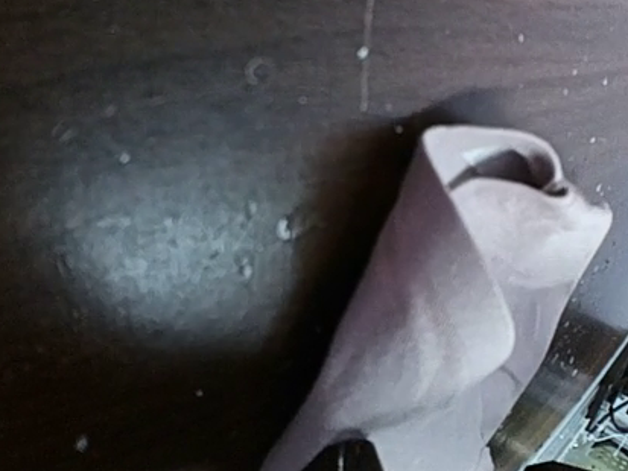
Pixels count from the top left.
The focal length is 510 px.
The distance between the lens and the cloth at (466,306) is 84 millimeters.
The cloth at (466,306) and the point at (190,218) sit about 50 millimeters from each other.
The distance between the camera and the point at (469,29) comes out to 80 millimeters.
